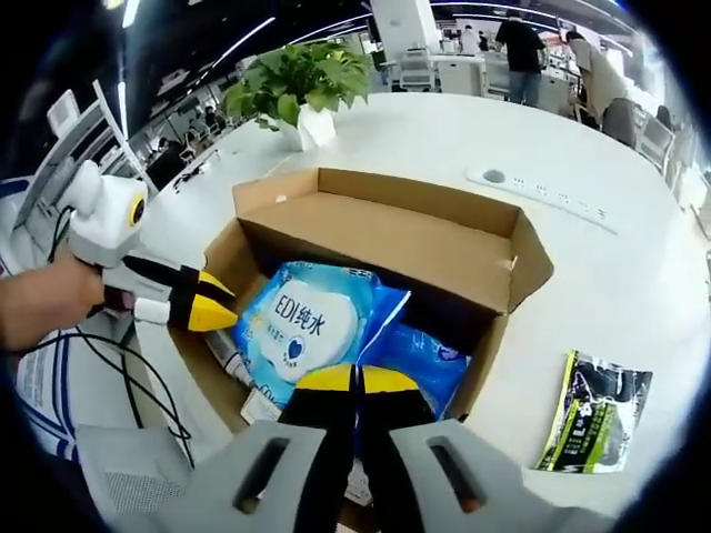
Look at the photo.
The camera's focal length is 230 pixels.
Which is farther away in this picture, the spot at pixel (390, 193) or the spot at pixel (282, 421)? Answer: The spot at pixel (390, 193)
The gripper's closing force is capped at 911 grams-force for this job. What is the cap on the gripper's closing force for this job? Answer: The gripper's closing force is capped at 911 grams-force.
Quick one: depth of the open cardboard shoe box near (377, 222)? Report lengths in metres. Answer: Roughly 0.240 metres
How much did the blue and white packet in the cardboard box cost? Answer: The photo doesn't show what the packet cost, so I can't tell.
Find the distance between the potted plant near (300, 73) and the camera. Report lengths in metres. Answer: Roughly 0.375 metres
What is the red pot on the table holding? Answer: The pot is white; it holds a leafy green plant.
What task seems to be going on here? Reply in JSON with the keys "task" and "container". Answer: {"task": "packing or unpacking items with hand-held grippers", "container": "open cardboard box"}
